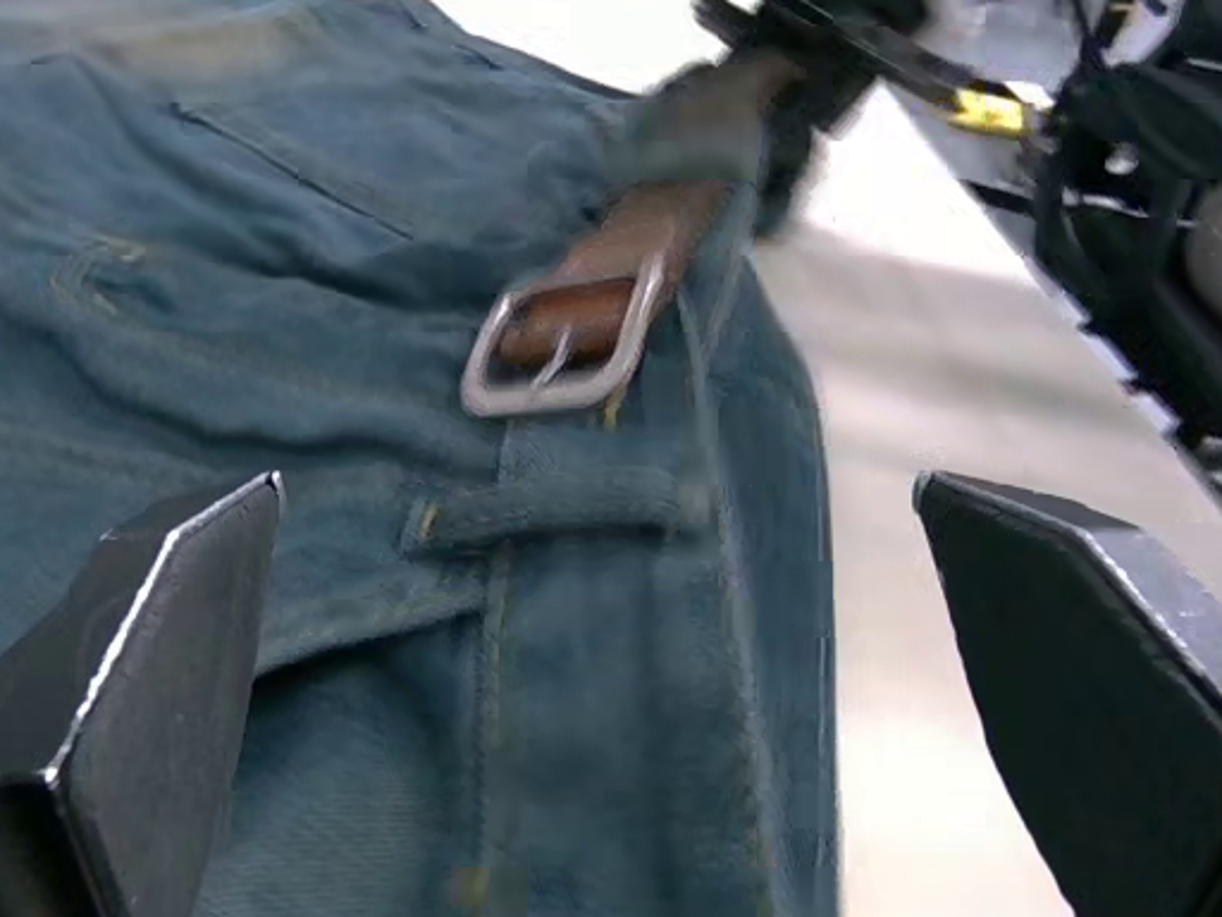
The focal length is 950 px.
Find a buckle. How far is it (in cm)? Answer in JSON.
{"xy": [562, 388], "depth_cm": 21.0}
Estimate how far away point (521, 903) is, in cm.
13.6
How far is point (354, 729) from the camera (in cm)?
15.1
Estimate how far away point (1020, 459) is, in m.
0.26
